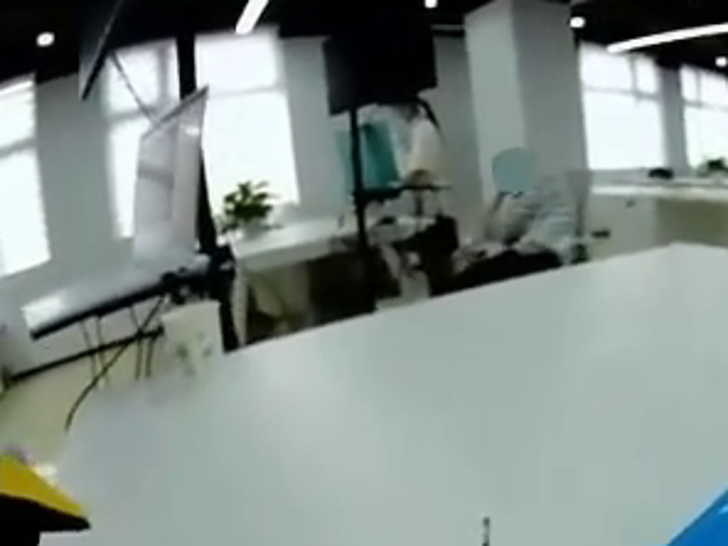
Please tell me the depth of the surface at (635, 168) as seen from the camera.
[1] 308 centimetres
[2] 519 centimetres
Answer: 2
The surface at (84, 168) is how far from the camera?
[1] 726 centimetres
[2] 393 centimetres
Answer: 2
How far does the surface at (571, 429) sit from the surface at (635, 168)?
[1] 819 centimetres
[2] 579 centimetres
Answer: 2
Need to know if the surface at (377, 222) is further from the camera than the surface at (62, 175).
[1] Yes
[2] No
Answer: 2
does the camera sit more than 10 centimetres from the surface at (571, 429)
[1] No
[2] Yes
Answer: 2
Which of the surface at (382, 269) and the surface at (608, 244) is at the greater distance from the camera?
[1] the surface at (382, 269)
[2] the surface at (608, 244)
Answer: 2
